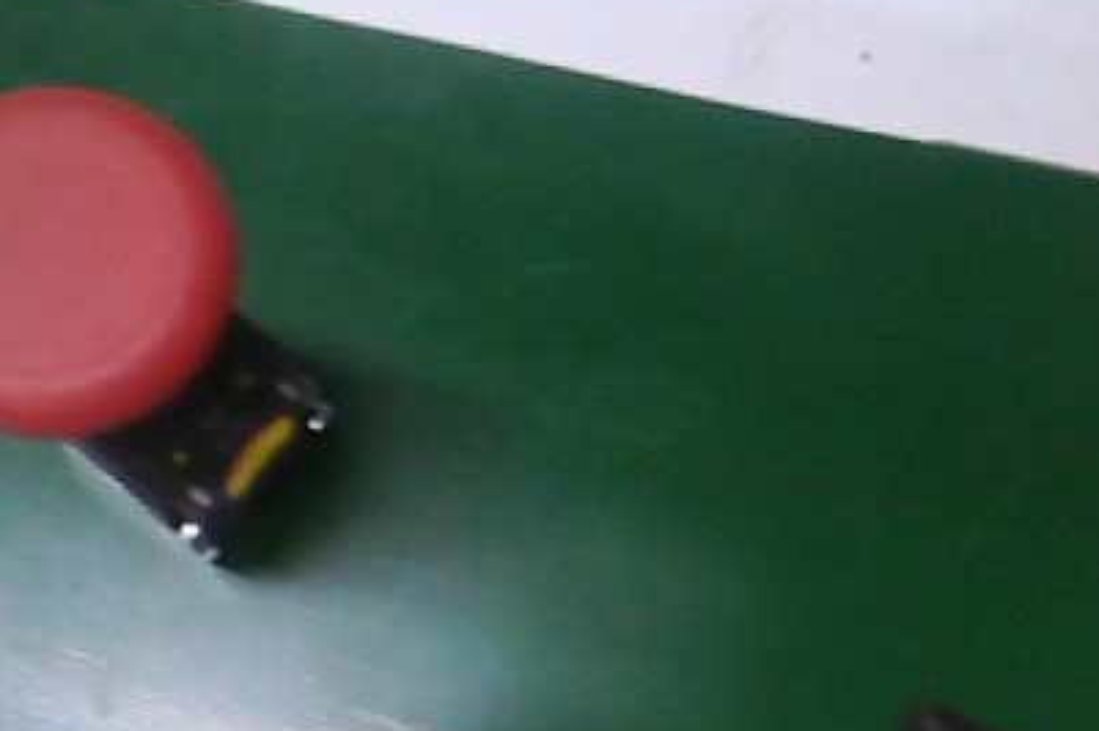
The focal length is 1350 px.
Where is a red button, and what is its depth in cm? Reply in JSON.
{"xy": [56, 232], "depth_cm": 14.0}
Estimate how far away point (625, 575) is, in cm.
20.8
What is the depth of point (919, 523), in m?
0.209
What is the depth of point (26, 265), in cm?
14.0
